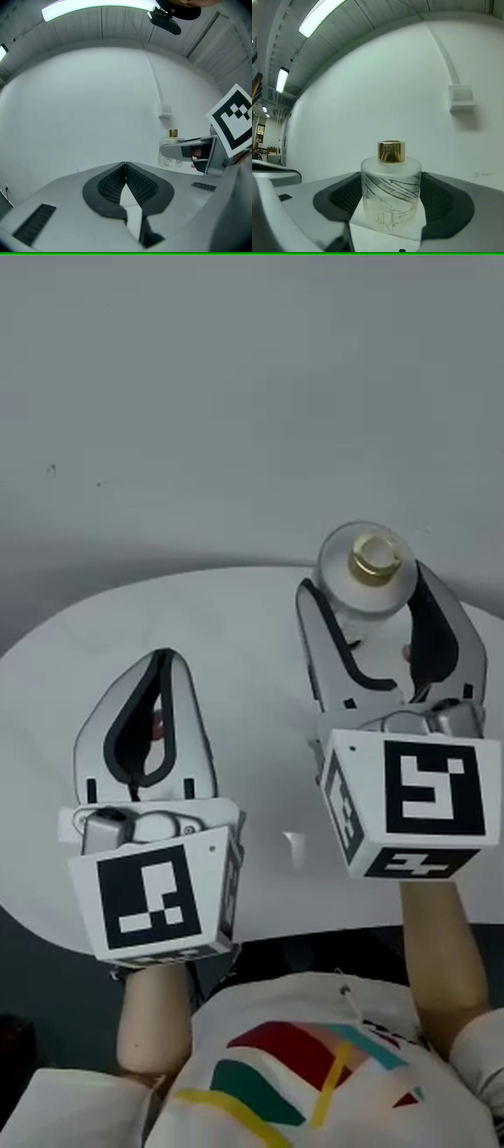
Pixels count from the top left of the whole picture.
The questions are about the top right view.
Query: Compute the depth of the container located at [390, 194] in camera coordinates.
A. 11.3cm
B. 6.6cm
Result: B.
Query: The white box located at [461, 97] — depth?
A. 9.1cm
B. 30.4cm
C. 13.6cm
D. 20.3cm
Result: D.
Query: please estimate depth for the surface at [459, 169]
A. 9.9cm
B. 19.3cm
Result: B.
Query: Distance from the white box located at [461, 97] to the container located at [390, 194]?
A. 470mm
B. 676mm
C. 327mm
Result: C.
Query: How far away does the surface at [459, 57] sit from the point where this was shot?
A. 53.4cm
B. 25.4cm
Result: B.
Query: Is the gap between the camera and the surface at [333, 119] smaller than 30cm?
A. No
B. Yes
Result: A.
